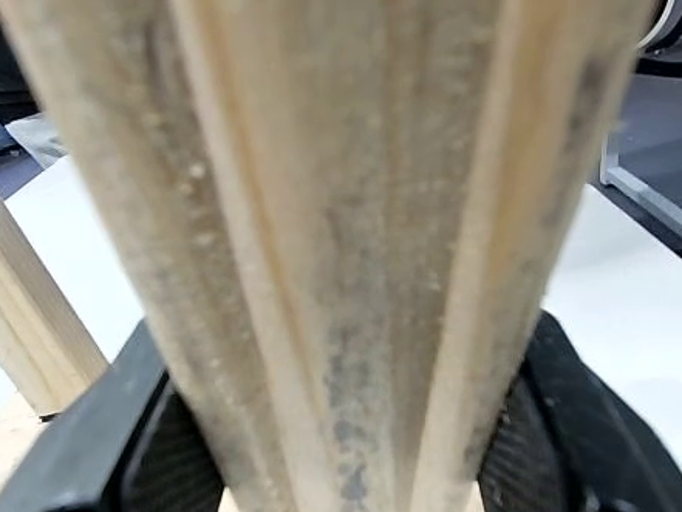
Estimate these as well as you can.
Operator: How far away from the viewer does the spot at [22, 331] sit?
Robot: Roughly 197 mm.
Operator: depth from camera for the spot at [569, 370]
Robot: Roughly 61 mm.
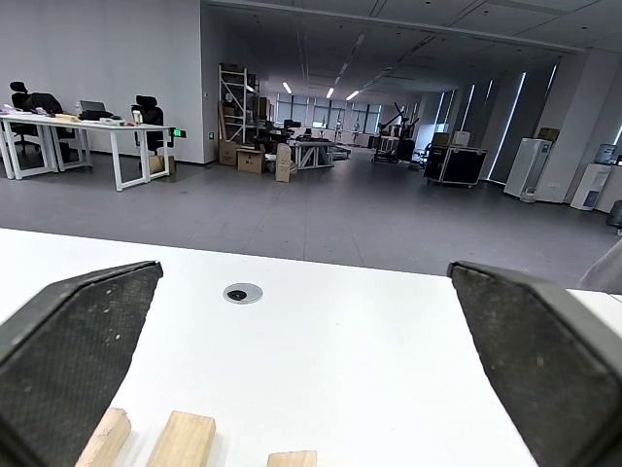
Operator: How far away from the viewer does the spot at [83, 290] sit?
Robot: Roughly 66 mm.
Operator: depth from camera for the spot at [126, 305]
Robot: Roughly 82 mm.
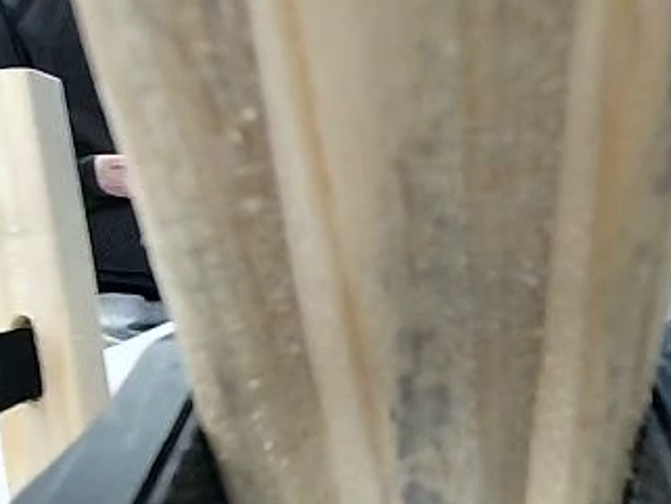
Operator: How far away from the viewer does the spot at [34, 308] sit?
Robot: Roughly 250 mm.
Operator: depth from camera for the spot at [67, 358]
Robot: Roughly 246 mm.
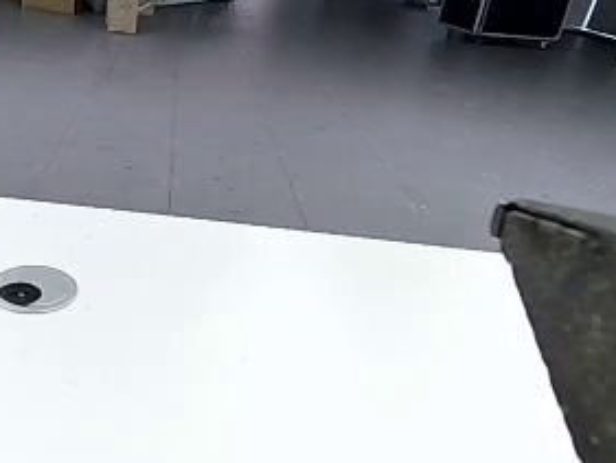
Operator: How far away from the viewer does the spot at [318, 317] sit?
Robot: Roughly 454 mm.
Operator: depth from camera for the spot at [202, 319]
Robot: Roughly 425 mm.
